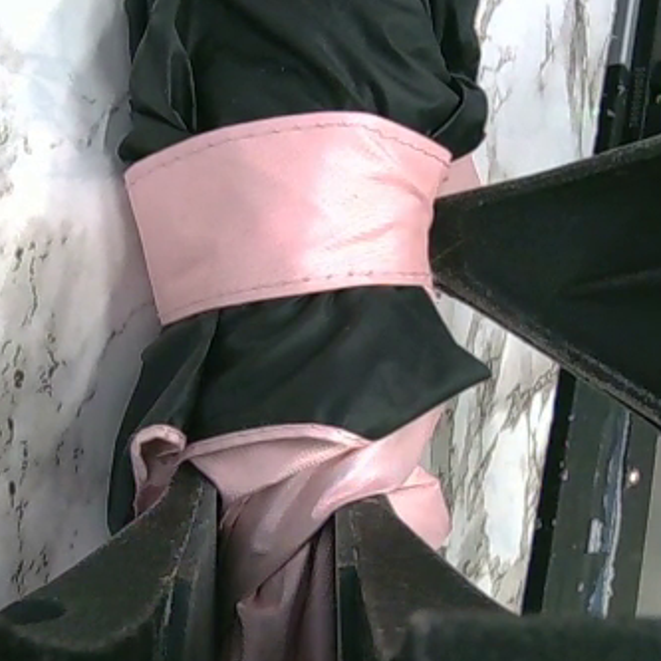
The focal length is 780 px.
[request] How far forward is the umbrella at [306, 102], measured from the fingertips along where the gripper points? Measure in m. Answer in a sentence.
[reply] The approach depth from the fingertips to the umbrella at [306, 102] is about 0.038 meters.
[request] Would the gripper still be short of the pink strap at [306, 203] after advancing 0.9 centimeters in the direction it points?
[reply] Yes.
